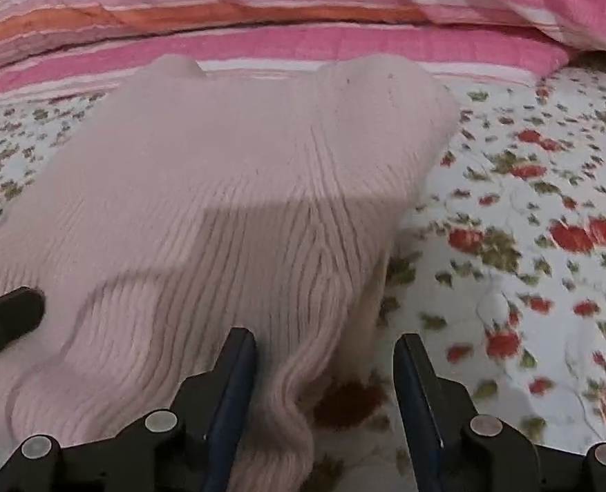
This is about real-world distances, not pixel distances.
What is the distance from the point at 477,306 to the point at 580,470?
9.3 centimetres

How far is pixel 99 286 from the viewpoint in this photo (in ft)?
0.466

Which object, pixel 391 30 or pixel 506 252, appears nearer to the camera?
pixel 506 252

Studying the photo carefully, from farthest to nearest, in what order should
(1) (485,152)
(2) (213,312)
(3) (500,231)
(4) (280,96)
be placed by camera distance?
(1) (485,152) → (4) (280,96) → (3) (500,231) → (2) (213,312)

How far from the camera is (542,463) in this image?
0.217 ft

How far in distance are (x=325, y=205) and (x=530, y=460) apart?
104 mm

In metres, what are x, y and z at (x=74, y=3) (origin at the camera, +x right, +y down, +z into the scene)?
(-0.300, -0.308, 0.425)

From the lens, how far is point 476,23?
33.6 cm

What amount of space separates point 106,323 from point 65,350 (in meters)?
0.020

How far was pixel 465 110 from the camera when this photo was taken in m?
0.282

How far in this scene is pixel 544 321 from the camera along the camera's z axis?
0.141m

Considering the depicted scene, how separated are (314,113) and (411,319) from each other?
0.100 m

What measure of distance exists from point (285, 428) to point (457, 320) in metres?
0.078

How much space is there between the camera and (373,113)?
16.7cm

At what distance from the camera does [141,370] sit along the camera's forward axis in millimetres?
121

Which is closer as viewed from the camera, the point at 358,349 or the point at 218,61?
the point at 358,349

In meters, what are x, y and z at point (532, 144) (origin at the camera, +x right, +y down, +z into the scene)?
(0.148, -0.066, 0.242)

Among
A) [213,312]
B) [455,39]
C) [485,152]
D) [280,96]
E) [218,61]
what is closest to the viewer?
[213,312]

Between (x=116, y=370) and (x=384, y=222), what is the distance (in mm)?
99

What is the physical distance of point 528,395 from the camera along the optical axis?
0.120 meters

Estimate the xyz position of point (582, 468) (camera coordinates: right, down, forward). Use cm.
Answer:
(5.4, 4.4, 6.2)

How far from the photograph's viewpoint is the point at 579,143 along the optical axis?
0.237m
